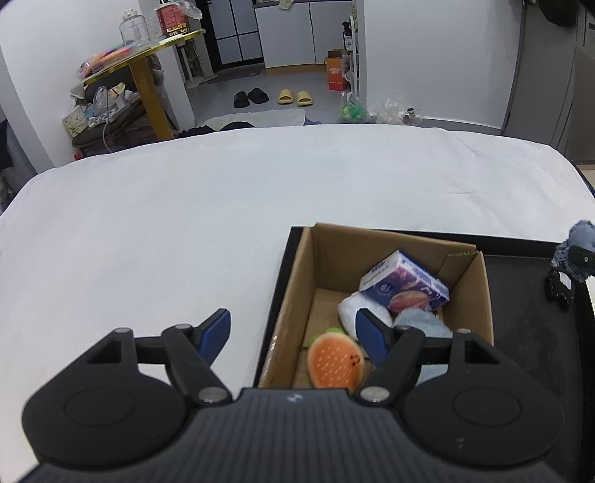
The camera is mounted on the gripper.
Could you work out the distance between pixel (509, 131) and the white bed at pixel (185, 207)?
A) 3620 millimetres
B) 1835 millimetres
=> B
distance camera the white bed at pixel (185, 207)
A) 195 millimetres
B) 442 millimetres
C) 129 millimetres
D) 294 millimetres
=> B
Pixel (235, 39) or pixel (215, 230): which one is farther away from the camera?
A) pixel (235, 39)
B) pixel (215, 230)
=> A
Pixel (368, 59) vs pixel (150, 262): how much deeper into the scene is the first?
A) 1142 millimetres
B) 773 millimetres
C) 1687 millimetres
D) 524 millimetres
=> B
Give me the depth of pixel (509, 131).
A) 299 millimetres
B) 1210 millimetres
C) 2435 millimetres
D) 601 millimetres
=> B
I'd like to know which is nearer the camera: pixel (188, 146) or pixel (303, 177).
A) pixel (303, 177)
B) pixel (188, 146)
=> A
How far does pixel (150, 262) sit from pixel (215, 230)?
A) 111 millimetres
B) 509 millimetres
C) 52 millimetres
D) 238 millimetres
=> A
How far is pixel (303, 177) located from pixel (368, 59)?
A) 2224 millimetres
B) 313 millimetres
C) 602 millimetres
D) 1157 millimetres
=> D
